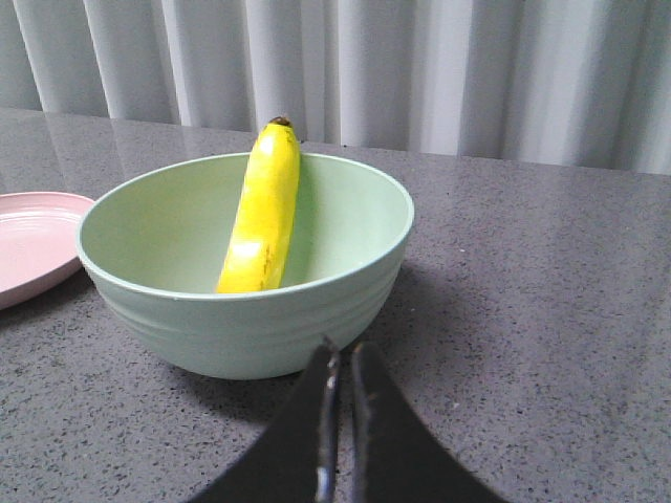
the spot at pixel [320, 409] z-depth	8.5 centimetres.
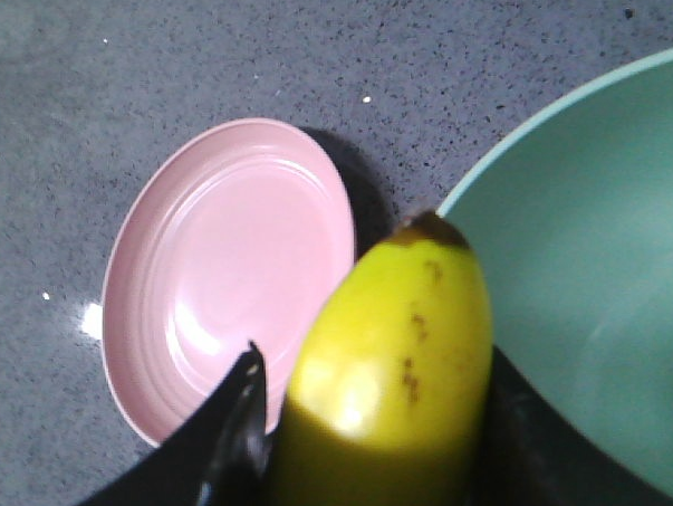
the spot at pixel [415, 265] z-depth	9.6 centimetres.
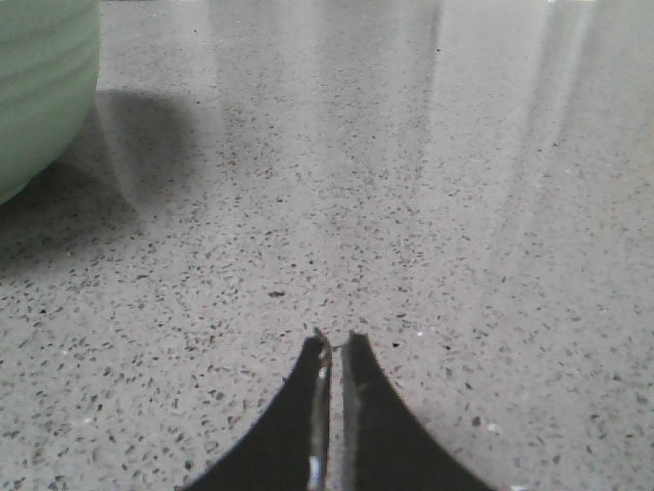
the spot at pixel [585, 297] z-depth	19.0 centimetres.
